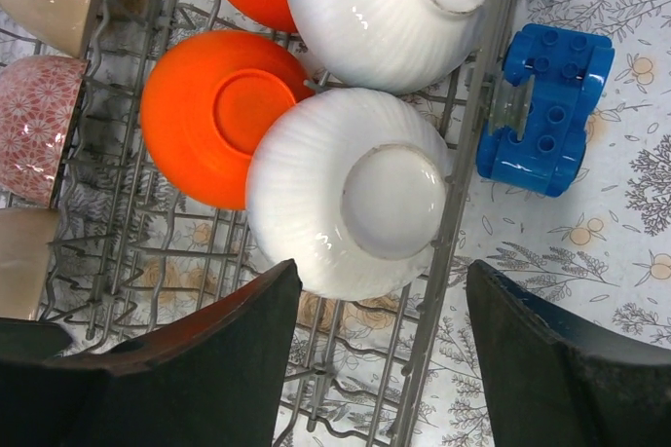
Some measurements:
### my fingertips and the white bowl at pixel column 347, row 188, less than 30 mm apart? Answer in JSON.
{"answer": false}

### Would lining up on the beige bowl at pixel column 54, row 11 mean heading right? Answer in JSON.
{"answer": false}

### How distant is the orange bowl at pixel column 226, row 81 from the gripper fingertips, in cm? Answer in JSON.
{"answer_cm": 13.7}

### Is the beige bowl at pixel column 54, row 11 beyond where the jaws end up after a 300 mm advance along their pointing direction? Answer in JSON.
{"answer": false}

